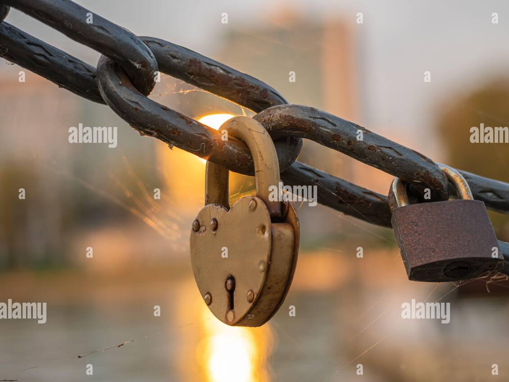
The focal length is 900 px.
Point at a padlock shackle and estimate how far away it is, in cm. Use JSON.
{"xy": [261, 165], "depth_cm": 41.2}
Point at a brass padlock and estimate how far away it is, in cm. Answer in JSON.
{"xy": [245, 238], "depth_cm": 40.4}
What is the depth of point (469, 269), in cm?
44.0
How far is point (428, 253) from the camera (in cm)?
43.1
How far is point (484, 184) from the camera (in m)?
0.503
